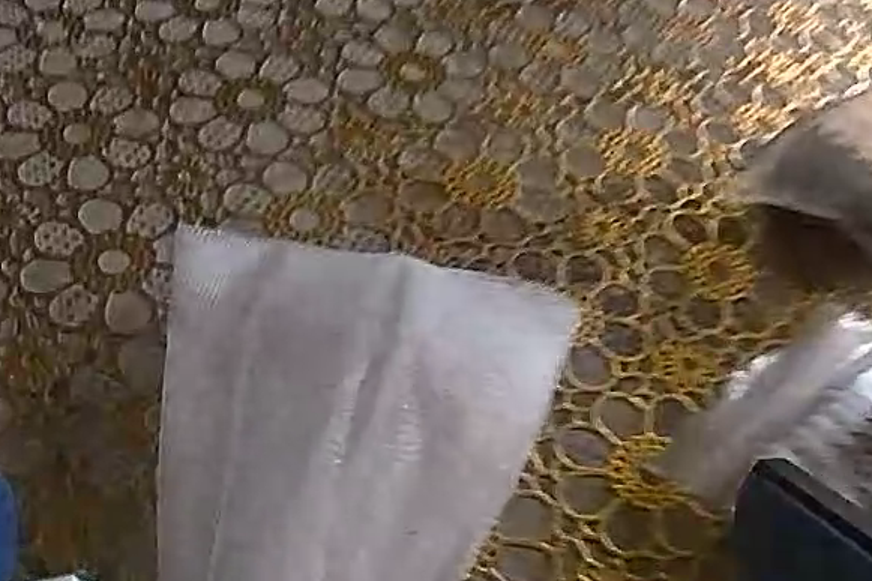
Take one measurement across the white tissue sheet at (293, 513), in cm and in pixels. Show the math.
Physical size ~ 6.5 cm
Endpoints: (156, 501), (491, 531)
Size in the image = sqrt((491 - 156)**2 + (531 - 501)**2) = 336 px
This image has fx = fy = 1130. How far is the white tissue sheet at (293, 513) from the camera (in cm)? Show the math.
Distance = focal length * physical size / size in the image = 1130 * 6.5 / 336 = 21.9 cm
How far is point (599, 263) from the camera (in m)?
0.279
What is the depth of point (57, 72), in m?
0.303
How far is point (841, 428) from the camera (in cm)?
22.6
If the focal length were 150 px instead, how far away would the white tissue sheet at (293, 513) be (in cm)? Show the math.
Distance = focal length * physical size / size in the image = 150 * 6.5 / 336 = 2.9 cm
